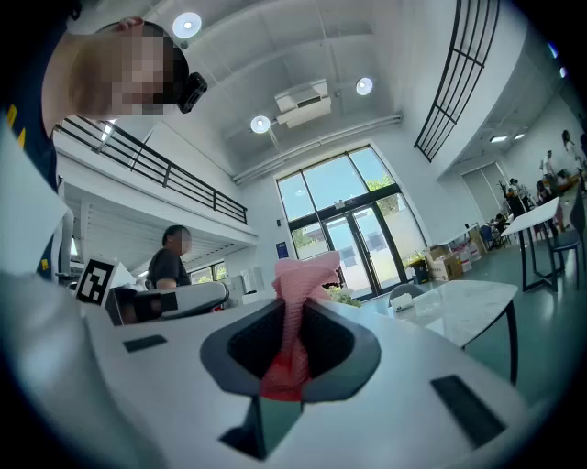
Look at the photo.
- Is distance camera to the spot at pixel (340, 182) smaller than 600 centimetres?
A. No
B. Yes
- B. Yes
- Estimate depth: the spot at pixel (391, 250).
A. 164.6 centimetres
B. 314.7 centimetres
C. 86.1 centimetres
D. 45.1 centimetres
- B. 314.7 centimetres
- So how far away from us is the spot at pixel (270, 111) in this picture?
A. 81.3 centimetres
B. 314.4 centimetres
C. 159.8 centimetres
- B. 314.4 centimetres
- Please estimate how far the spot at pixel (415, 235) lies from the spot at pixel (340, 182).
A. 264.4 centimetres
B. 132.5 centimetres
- A. 264.4 centimetres
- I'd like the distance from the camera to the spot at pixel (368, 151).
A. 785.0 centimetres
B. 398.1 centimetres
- B. 398.1 centimetres
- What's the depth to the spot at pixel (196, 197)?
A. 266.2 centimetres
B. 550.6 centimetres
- A. 266.2 centimetres
